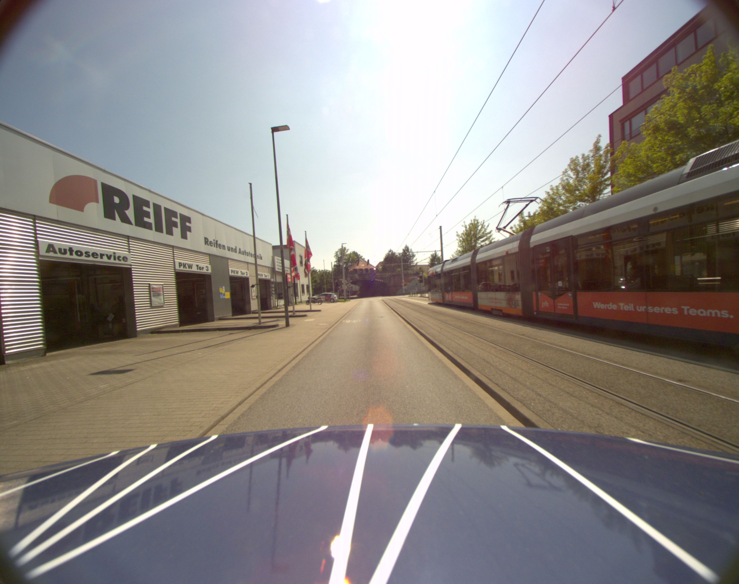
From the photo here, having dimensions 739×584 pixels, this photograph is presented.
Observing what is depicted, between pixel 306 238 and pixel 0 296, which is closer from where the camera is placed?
pixel 0 296

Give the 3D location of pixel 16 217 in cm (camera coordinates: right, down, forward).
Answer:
(-1023, -224, 750)

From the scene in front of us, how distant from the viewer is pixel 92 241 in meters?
9.47

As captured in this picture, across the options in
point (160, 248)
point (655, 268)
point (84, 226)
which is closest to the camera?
point (655, 268)

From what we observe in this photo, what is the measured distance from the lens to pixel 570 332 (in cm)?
775

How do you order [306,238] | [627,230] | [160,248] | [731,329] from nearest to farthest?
[731,329]
[627,230]
[160,248]
[306,238]

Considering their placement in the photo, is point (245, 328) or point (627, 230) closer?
point (627, 230)

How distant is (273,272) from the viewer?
2682 centimetres

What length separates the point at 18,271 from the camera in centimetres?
746

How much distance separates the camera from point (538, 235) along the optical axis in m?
8.27

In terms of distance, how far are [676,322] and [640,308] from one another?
0.61 m

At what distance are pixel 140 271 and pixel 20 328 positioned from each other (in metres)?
4.40

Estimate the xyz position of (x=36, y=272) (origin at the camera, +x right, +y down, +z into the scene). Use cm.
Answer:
(-1005, -66, 781)

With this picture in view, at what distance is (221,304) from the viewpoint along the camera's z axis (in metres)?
17.2

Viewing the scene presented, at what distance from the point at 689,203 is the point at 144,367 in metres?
11.5

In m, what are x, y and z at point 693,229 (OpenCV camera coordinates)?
(7.30, -1.49, 5.88)

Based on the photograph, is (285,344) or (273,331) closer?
(285,344)

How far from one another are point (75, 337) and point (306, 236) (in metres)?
14.8

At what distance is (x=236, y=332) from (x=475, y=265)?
1183cm

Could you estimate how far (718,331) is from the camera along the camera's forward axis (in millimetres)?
3962

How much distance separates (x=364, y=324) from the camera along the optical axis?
1323 cm

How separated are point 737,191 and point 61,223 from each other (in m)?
16.1

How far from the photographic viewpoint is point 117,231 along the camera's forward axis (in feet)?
34.1
